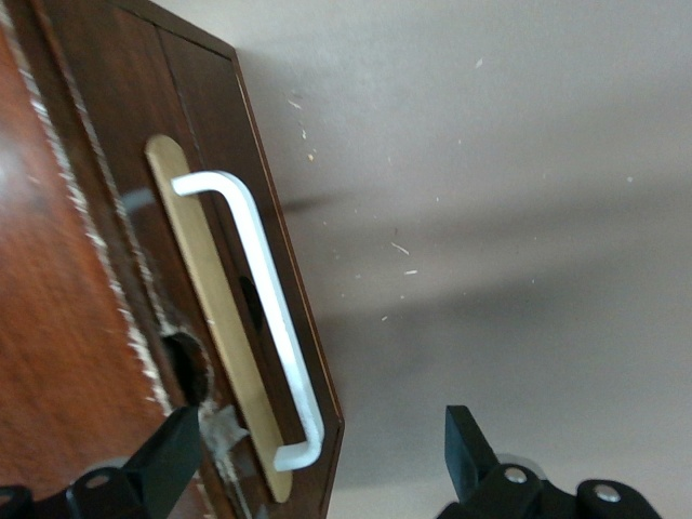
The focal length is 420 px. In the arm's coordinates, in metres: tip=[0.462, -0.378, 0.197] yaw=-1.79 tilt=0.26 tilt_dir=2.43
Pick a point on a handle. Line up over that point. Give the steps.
Handle: pixel (294, 456)
Going straight down, the gripper lands at: (366, 262)
Gap right in the image ≈ -0.025 m
Gap up in the image ≈ -0.055 m
Image right, in the arm's axes = (cos(yaw), sin(yaw)) = (cos(-1.79), sin(-1.79)) = (-0.217, -0.976)
Image up, in the arm's axes = (-sin(yaw), cos(yaw)) = (0.976, -0.217)
Move = gap right × image right + gap up × image up = -0.025 × (-0.217, -0.976) + (-0.055) × (0.976, -0.217) = (-0.048, 0.036) m
Target = tip + move = (0.462, -0.378) + (-0.048, 0.036) = (0.414, -0.342) m
Length of the move = √((-0.048)² + 0.036²) = 0.060 m
Lined up to begin with (within 0.02 m)? 0.060 ≥ 0.02, so no
